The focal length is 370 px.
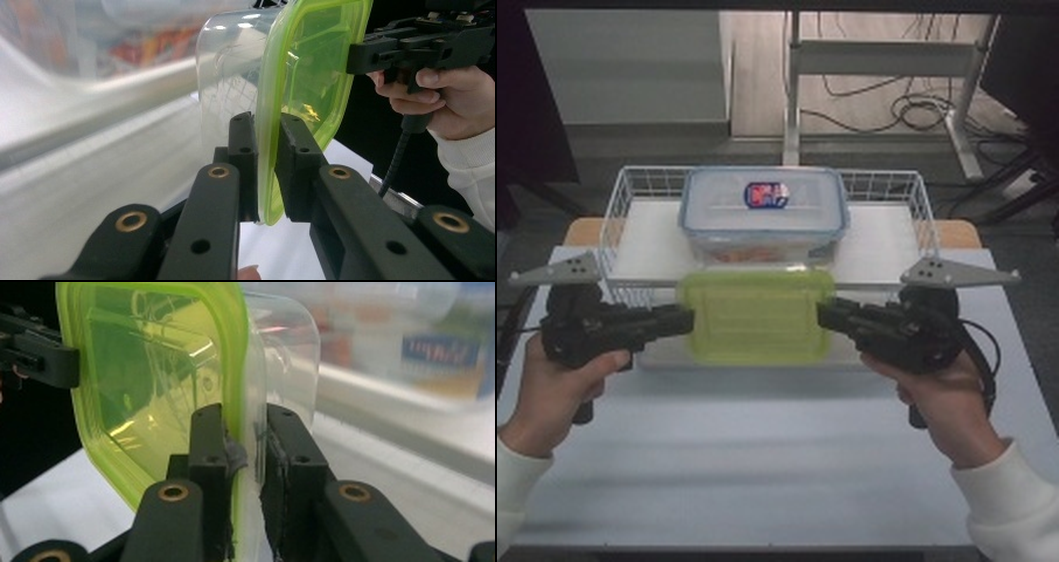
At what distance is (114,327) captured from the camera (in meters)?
0.173

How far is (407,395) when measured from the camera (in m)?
0.191

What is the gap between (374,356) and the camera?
7.52 inches

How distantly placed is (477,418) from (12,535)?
510mm

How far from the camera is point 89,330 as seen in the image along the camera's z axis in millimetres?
185

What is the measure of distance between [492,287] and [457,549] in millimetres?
250

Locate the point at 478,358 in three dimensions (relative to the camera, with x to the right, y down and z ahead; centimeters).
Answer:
(9.5, -2.6, 15.9)

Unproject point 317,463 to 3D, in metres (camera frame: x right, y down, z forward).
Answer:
(0.014, 0.008, 0.075)

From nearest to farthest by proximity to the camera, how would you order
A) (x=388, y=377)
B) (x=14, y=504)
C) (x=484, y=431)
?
1. (x=484, y=431)
2. (x=388, y=377)
3. (x=14, y=504)

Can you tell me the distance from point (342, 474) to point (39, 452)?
3.361ft

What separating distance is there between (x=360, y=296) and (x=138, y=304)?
10.2cm

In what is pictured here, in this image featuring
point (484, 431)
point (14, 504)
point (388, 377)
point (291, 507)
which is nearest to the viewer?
point (291, 507)

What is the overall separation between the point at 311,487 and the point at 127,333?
0.130m

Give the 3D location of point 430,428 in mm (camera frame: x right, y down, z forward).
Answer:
(82, 3, 174)

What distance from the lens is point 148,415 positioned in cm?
18.6

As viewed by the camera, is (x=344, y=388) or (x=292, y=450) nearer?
(x=292, y=450)

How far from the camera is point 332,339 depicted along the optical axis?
20.4cm

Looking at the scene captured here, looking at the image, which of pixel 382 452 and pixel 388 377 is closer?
pixel 388 377

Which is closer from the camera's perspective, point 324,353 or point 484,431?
point 484,431

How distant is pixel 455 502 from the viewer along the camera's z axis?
0.351 metres

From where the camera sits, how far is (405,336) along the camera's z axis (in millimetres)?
171

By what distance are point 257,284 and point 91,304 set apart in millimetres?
97

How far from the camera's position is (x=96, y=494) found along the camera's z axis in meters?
0.473
